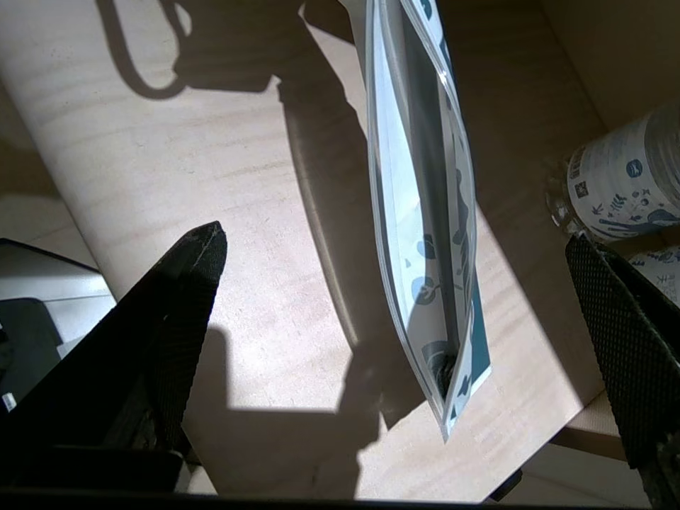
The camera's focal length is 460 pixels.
Between the spot at pixel [246, 457] and the spot at pixel [508, 129], what's closest to the camera? Reply in plain English. -> The spot at pixel [246, 457] is closer to the camera.
depth of the spot at pixel [539, 32]
Reply in plain English. -> The depth is 13.6in.
Tell me how far into the scene the spot at pixel [333, 229] sits, measured from the camera. Reply in plain English. -> About 10.3in from the camera.
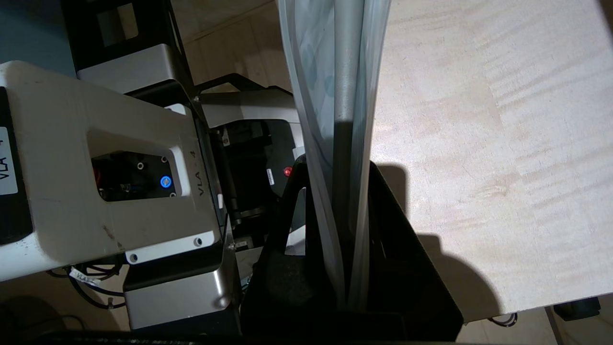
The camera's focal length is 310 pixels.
Between the spot at pixel [164, 74] and the spot at pixel [482, 251], what's closest to the camera? Reply in plain English. -> The spot at pixel [482, 251] is closer to the camera.
depth of the spot at pixel [81, 89]
Reply in plain English. -> The depth is 9.7in.
Tell me how far into the scene the spot at pixel [122, 141] sits, measured from the camera. Reply in plain English. -> About 11.6in from the camera.
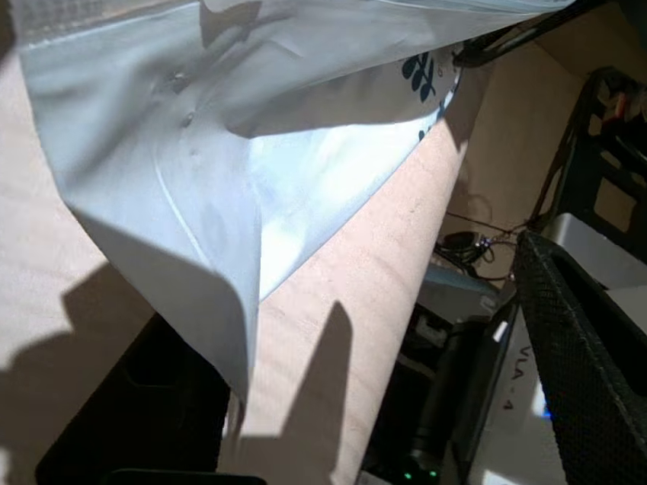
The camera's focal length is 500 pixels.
Between the spot at pixel [338, 452] and the spot at pixel [453, 428], what's closest to the camera? Reply in plain English. -> The spot at pixel [338, 452] is closer to the camera.
depth of the spot at pixel [286, 371]
Reply in plain English. -> The depth is 8.4in.
Tell me how far into the scene the spot at pixel [405, 225] sits, measured from the camera. Reply in plain English. -> About 10.0in from the camera.
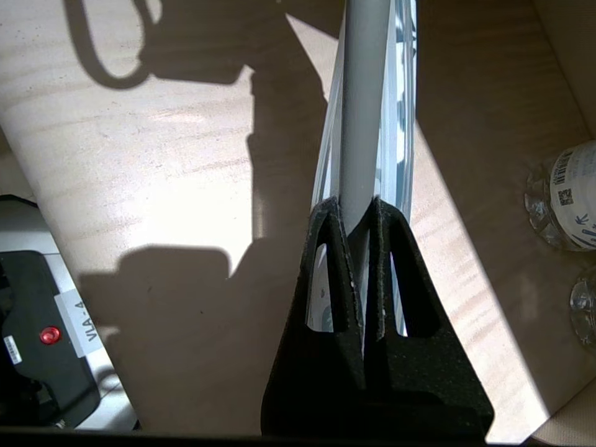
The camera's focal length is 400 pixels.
Between the spot at pixel [153, 415] and the spot at pixel [267, 83], what's closest to the camera? Reply in plain English. -> The spot at pixel [153, 415] is closer to the camera.
depth of the spot at pixel [70, 166]
Reply in plain English. -> The depth is 7.7in.
Tell me how far into the scene the spot at pixel [288, 279] sits, measured from the camera. Reply in plain English. -> About 8.4in from the camera.
